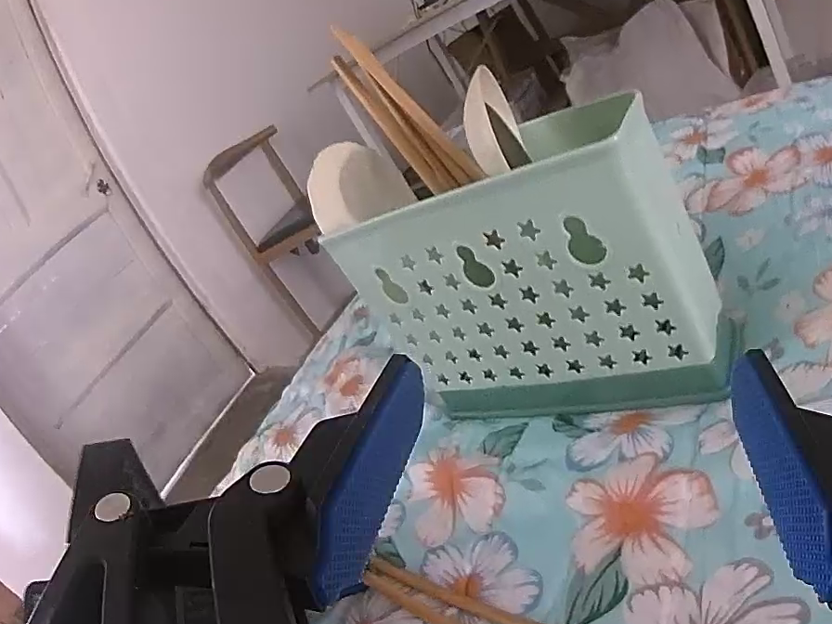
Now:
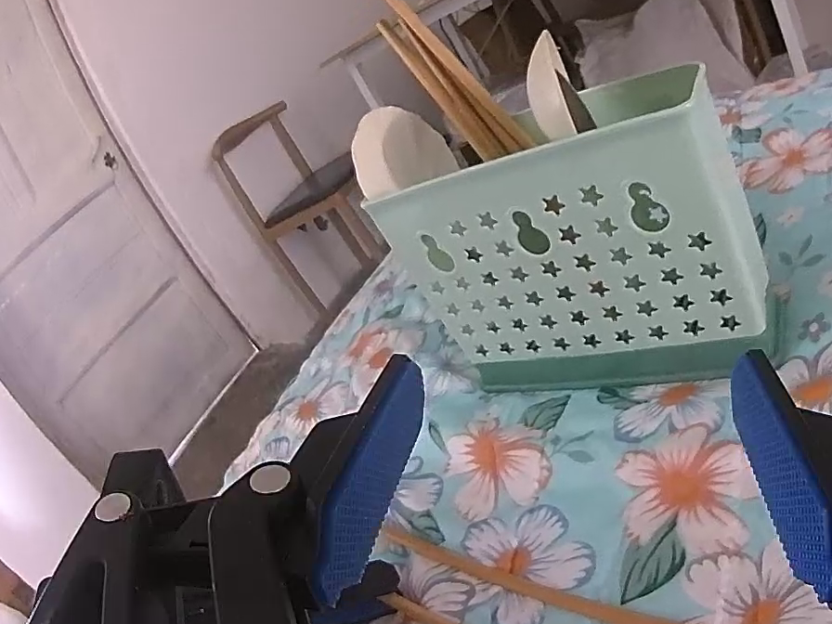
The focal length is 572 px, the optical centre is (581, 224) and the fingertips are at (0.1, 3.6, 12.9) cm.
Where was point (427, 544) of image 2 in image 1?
[389, 567]
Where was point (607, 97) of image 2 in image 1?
[554, 128]
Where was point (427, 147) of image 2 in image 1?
[386, 180]
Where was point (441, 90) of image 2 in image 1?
[395, 127]
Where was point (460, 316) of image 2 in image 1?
[419, 346]
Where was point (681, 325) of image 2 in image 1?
[629, 354]
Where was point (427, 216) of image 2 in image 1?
[380, 251]
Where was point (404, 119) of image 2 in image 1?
[361, 155]
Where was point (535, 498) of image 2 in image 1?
[489, 524]
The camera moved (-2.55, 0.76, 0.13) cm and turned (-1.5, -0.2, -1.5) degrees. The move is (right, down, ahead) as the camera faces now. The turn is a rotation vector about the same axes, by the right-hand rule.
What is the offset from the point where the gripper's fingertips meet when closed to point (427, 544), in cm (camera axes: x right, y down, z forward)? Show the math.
In image 1: (389, 567)
Lens distortion: too large to triangulate
Estimated depth ≈ 24.4 cm
Right of the camera ≈ -7.6 cm
Down from the camera ≈ 15.8 cm
Offset = (right, down, depth) − fingertips = (-7.6, 15.8, 24.4) − (0.1, 3.6, 12.9) = (-7.7, 12.2, 11.5) cm
Would the fingertips close on that exact spot? no
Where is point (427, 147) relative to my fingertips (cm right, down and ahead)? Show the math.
In image 1: (386, 180)
Lens distortion: too large to triangulate
Estimated depth ≈ 31.8 cm
Right of the camera ≈ -8.8 cm
Down from the camera ≈ -4.5 cm
Offset = (right, down, depth) − fingertips = (-8.8, -4.5, 31.8) − (0.1, 3.6, 12.9) = (-8.9, -8.1, 18.9) cm
Would the fingertips close on that exact spot? no
